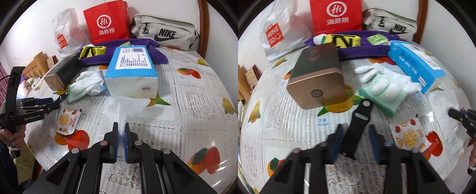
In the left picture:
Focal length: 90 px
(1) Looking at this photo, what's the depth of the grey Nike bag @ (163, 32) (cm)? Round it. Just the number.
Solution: 31
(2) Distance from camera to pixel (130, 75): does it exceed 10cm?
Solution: yes
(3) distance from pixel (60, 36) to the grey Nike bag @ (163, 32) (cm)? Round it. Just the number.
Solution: 57
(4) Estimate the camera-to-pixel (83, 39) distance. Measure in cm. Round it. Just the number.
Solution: 43
